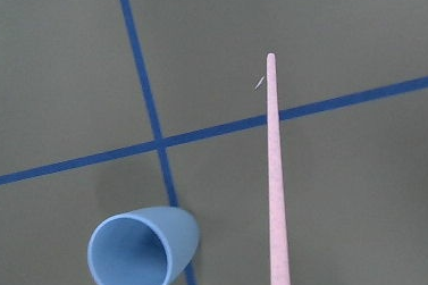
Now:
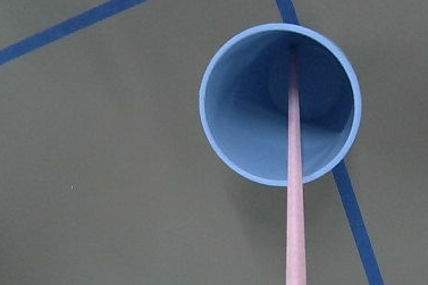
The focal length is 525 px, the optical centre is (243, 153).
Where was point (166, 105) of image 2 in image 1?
[91, 232]
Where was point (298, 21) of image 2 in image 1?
[175, 194]
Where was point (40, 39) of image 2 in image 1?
[19, 177]
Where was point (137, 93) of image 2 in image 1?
[75, 222]
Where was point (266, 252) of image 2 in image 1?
out of view
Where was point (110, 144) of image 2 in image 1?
[53, 252]
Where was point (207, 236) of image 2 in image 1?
out of view
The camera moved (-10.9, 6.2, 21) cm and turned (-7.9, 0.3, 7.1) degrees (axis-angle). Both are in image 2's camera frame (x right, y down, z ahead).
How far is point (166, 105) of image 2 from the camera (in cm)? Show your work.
Match in image 1: (91, 232)
Lens distortion: small
With the camera's turn undone = (91, 232) rotated by (7.9, -0.3, -7.1) degrees = (96, 177)
Parallax in y = 177 - 105 = 72 px
Pixels from centre = 177 - 153 = 24 px
Depth = (focal length * move down - pixels from centre * move ahead) / parallax = (525 * 6.2 - 24 * 21) / 72 = (3255 - 504) / 72 = 2751 / 72 = 38.2 cm
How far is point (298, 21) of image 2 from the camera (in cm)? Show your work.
Match in image 1: (175, 194)
Lens distortion: small
With the camera's turn undone = (175, 194) rotated by (7.9, -0.3, -7.1) degrees = (173, 130)
Parallax in x = 173 - 298 = -125 px
Pixels from centre = 173 - 243 = -70 px
Depth = (focal length * move right - pixels from centre * move ahead) / parallax = (525 * (-10.9) - (-70) * 21) / (-125) = (-5722.5 - (-1470)) / (-125) = -4252.5 / (-125) = 34.0 cm
